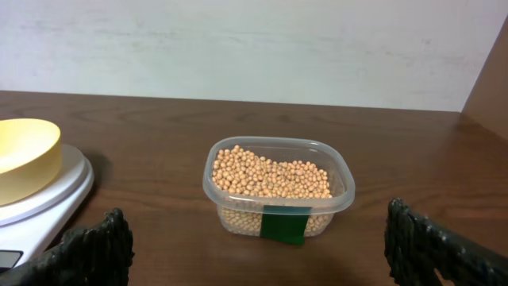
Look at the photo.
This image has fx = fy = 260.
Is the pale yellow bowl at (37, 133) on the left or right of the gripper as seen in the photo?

left

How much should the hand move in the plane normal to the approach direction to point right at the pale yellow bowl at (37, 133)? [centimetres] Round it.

left: 26 and down: 5

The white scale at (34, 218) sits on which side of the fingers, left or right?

left

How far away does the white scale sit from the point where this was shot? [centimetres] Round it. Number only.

27

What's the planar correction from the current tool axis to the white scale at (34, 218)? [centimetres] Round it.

left: 23 and down: 11

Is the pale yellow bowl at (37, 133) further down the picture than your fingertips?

no

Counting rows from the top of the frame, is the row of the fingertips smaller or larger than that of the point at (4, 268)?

smaller

